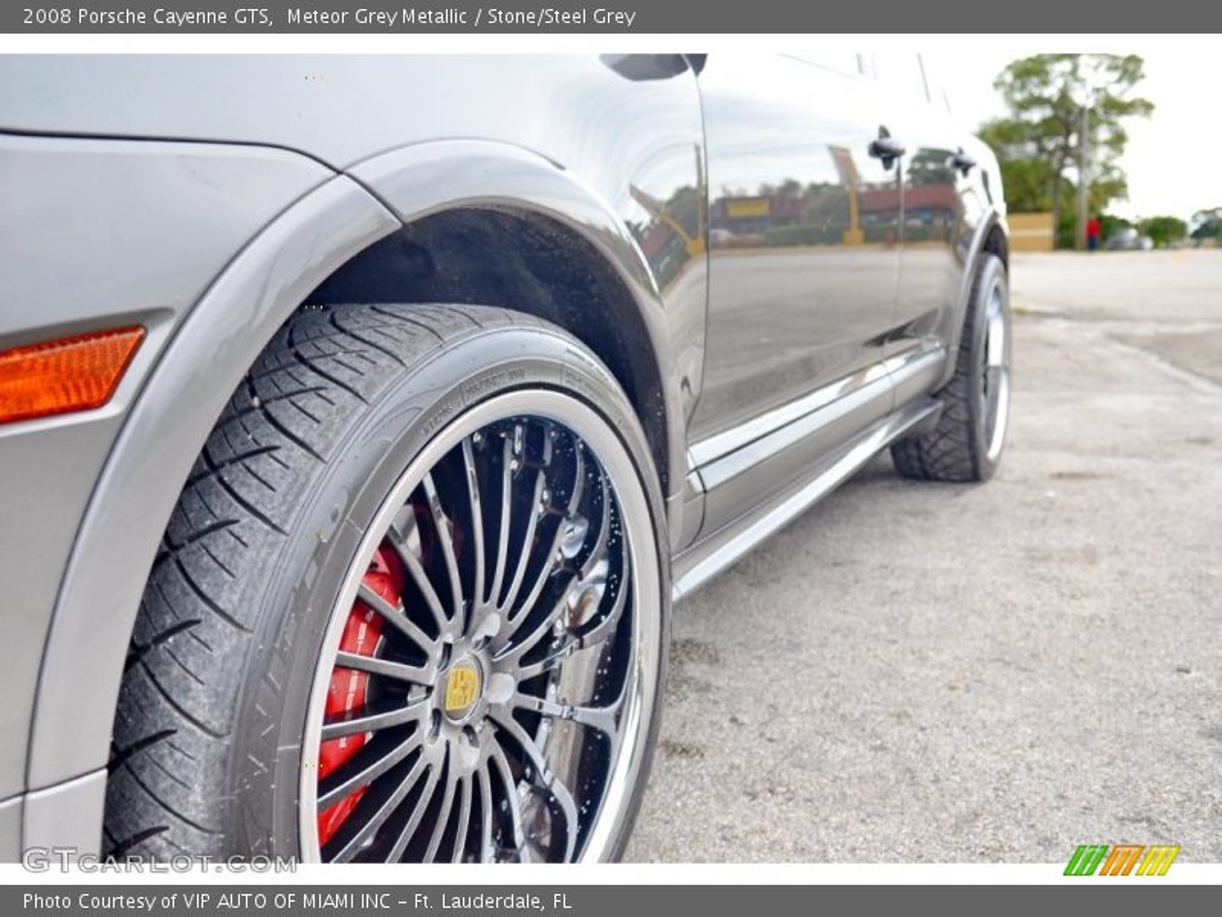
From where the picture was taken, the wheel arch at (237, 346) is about 1.63 meters away.
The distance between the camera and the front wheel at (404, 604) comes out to 1.96 meters.
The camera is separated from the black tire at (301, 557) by 1.66 meters.
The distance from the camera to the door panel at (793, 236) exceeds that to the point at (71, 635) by 1.21 meters.
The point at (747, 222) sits 2.58 meters from the camera.
